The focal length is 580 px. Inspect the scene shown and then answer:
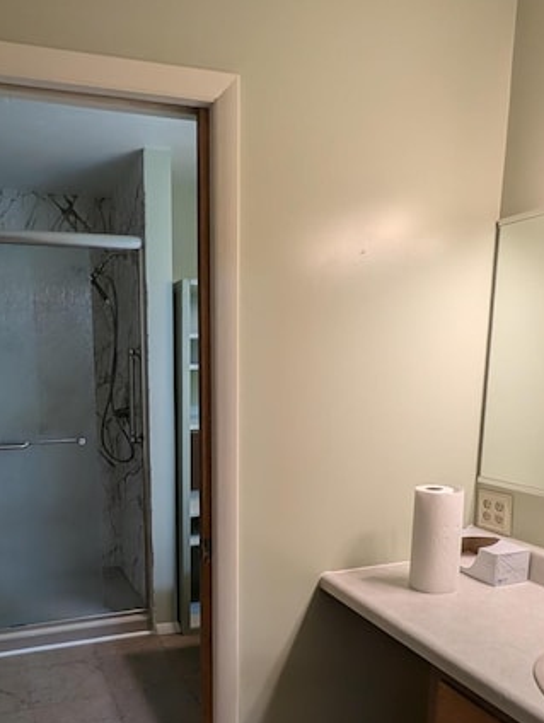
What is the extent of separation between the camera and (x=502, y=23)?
1.92m

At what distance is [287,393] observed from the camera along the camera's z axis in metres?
1.61

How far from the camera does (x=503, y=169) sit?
6.33 feet

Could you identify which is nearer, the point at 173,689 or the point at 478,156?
the point at 478,156

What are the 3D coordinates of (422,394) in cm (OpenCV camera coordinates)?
(43, 12, 182)

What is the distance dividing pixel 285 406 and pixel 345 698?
94 cm

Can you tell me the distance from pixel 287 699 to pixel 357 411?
2.89ft

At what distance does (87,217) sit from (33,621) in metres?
2.44

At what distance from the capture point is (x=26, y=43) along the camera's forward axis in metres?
1.33

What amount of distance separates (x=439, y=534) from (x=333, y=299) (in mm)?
677

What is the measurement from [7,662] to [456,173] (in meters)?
2.66

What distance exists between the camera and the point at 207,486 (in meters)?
1.52

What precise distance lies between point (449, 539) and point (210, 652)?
0.71 m

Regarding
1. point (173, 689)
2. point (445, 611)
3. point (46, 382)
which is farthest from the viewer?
point (46, 382)

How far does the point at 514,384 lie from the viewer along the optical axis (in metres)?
1.84

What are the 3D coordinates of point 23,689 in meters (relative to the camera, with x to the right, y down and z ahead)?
(-1.08, 1.43, 2.20)

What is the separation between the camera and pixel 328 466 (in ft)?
5.46

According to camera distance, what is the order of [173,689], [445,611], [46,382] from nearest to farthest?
1. [445,611]
2. [173,689]
3. [46,382]

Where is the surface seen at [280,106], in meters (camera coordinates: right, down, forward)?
(0.00, -0.60, 1.61)

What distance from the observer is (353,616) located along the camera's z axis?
5.58 ft

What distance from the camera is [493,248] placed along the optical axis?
192 centimetres

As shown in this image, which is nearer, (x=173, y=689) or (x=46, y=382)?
(x=173, y=689)

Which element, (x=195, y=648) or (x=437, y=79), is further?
(x=195, y=648)
